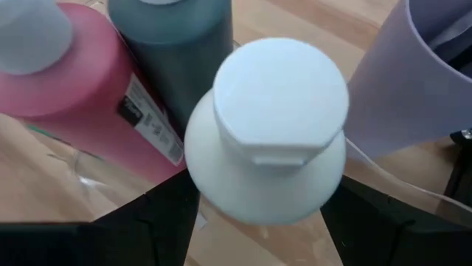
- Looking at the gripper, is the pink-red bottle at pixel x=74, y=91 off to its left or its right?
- Left.
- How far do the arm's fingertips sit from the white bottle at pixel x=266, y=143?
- 6.3 centimeters.
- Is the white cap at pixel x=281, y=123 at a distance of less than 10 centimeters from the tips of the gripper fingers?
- Yes.
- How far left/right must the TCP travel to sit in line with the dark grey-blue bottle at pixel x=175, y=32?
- 3.3 centimeters left.
